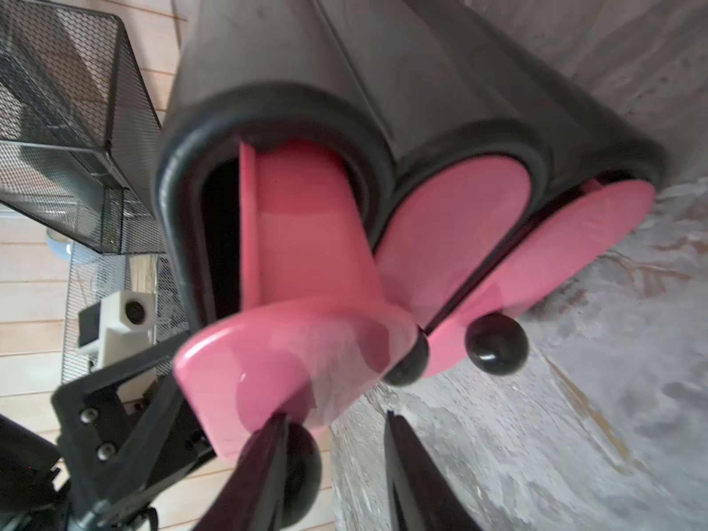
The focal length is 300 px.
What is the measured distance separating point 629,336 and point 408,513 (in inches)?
5.29

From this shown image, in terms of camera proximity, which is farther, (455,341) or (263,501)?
(455,341)

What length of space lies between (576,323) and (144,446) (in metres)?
0.231

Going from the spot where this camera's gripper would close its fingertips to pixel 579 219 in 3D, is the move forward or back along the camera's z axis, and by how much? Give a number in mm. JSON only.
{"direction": "forward", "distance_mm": 21}

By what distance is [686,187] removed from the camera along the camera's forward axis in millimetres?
122

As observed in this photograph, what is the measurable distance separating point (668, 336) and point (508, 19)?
0.189m

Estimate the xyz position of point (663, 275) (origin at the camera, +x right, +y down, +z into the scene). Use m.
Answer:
(0.127, 0.004, 0.129)

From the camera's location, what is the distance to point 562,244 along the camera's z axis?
0.128 m

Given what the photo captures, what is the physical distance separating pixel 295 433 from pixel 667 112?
18.0 centimetres

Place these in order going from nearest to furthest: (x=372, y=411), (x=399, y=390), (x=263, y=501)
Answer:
(x=263, y=501) < (x=399, y=390) < (x=372, y=411)

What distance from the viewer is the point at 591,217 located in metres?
0.117

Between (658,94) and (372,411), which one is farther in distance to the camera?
(372,411)

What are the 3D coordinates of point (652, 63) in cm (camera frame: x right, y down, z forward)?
(12.4, -7.8, 13.0)

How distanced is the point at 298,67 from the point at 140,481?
0.648ft

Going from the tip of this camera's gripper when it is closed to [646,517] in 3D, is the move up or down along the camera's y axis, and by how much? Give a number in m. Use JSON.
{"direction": "down", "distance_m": 0.052}

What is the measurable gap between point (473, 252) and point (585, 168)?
4.3cm

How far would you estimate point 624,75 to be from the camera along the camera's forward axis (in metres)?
0.139

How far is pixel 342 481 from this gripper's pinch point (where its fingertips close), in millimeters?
535

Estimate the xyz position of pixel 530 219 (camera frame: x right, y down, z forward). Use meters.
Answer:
(0.066, -0.016, 0.115)

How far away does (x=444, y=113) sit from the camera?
0.090m

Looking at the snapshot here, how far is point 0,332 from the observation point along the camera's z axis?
1.684 ft

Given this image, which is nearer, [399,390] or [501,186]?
[501,186]

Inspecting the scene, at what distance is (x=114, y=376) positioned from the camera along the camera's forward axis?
155 mm

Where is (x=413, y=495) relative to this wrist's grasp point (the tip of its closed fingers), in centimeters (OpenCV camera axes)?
(1.8, -0.3, -3.0)

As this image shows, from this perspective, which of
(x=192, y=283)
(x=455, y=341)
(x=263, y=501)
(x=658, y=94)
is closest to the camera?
(x=263, y=501)

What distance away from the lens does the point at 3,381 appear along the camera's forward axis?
50.4cm

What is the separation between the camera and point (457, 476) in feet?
0.828
